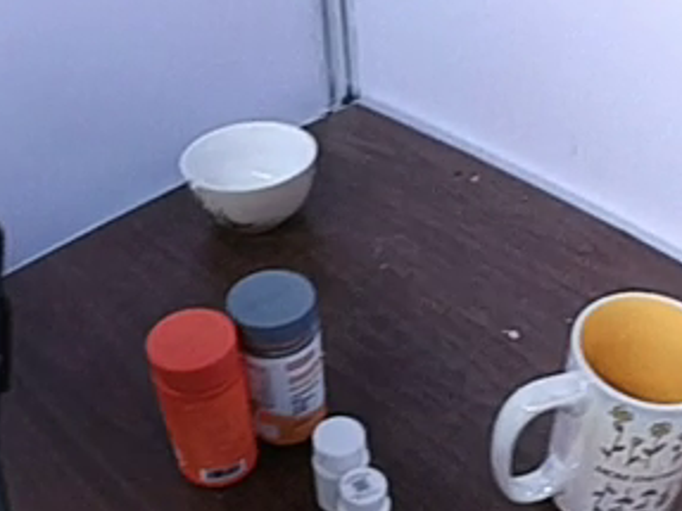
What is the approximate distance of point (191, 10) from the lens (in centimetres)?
77.7

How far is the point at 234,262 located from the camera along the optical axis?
675mm

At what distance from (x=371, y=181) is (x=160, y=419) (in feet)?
1.08

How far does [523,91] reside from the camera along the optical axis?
0.75 meters

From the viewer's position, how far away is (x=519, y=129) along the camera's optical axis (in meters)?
0.78

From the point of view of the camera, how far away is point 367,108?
0.90m

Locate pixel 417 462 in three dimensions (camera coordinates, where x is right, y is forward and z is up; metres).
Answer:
(0.049, 0.499, -0.130)

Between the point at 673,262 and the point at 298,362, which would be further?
the point at 673,262

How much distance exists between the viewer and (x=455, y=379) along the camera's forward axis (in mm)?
557

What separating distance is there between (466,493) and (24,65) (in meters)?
0.52

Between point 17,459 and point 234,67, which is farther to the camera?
point 234,67

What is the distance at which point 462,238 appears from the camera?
27.10 inches

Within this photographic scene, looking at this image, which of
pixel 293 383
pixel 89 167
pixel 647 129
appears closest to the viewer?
pixel 293 383

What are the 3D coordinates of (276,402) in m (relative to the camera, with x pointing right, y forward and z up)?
(-0.039, 0.484, -0.089)

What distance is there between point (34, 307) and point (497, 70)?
0.48 metres

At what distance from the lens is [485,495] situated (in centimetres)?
47.6

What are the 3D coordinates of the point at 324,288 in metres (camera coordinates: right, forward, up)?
(-0.013, 0.641, -0.026)

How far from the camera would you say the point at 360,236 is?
697 millimetres

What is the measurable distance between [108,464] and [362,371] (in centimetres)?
18.8

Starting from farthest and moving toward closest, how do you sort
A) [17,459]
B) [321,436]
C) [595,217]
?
[595,217]
[17,459]
[321,436]

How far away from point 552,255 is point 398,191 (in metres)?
0.16

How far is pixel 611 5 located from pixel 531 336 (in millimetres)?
287

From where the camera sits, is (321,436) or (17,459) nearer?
(321,436)
